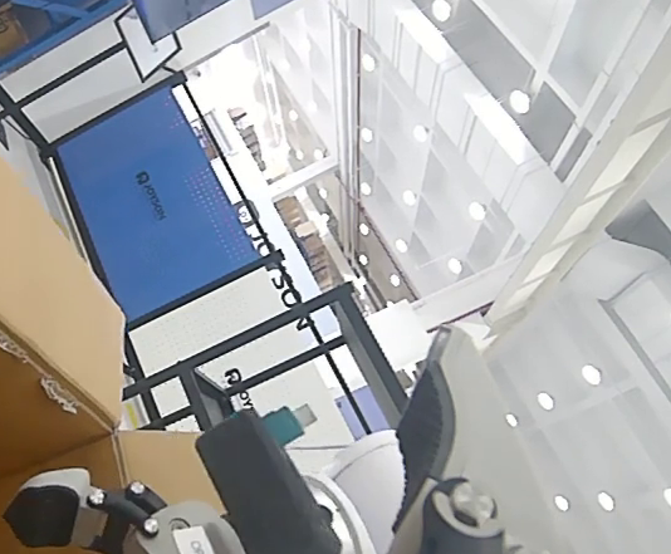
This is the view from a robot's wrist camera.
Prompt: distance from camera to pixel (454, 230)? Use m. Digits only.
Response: 7.572

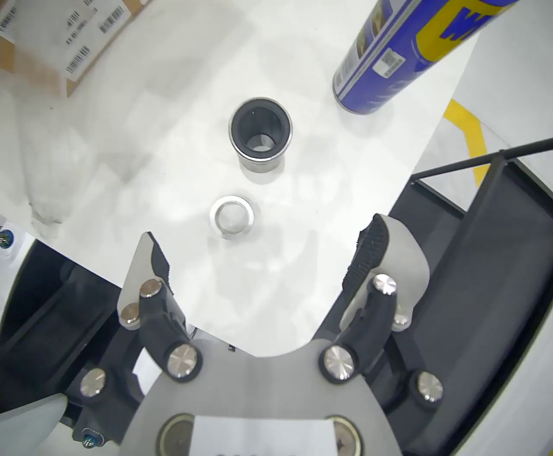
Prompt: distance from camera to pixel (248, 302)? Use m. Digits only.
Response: 0.251

